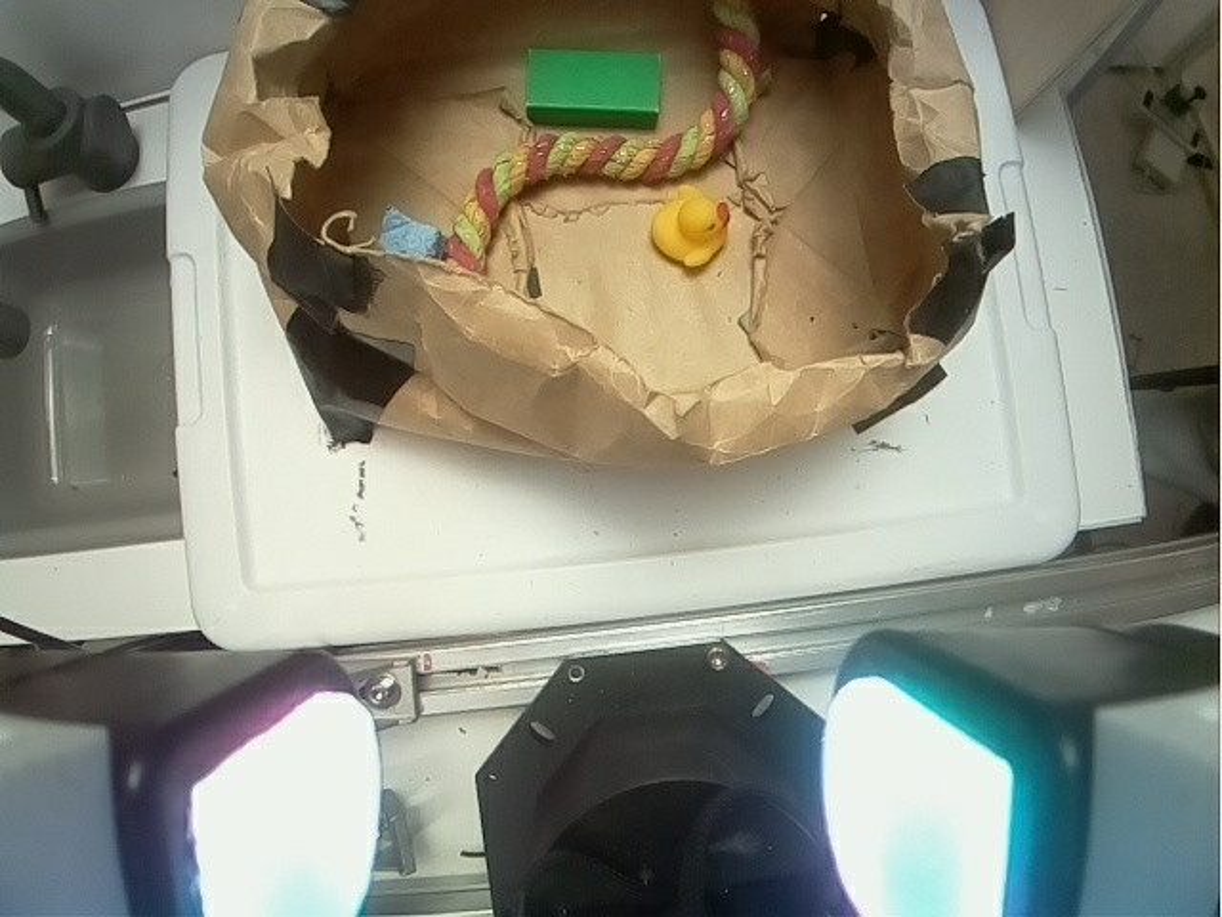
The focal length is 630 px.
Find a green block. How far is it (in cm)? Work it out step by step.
Position in the image: (575, 86)
Edges: (528, 86), (660, 92)
Size in the image = sqrt((660 - 528)^2 + (92 - 86)^2) = 132 px
Real size: about 6.1 cm
Depth = focal length * real size / size in the image = 630 * 6.1 / 132 = 29.1 cm
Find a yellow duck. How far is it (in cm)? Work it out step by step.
Position in the image: (694, 224)
Edges: (674, 260), (706, 197)
Size in the image = sqrt((706 - 674)^2 + (260 - 197)^2) = 71 px
Real size: about 3.0 cm
Depth = focal length * real size / size in the image = 630 * 3.0 / 71 = 26.6 cm
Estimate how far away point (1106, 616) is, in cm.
28.4
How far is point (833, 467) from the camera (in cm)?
28.8
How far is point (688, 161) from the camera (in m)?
0.284
